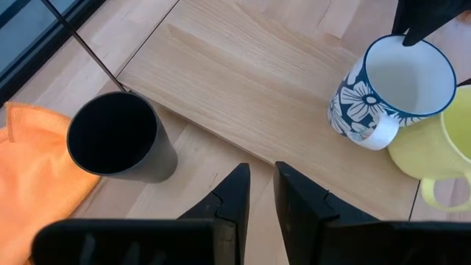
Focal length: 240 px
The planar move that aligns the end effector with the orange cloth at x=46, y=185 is 24.9 cm to the left and 10.4 cm down.
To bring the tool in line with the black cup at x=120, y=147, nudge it left.
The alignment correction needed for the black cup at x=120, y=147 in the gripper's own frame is 14.6 cm to the left and 5.1 cm down.
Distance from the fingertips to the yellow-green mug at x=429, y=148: 21.7 cm.
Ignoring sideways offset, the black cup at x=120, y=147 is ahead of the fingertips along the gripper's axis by 15.5 cm.
